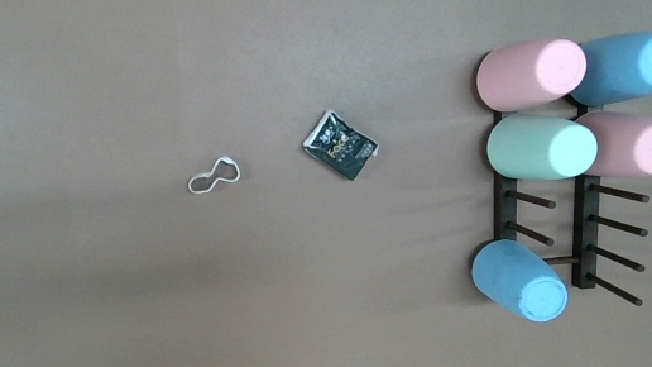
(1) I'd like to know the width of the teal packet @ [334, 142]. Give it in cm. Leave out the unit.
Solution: 7.4
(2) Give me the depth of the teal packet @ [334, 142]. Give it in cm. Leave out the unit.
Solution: 59.1
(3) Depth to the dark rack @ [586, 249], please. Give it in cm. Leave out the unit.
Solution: 61.5
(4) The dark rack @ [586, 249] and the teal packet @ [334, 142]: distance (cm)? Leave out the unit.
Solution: 35.1
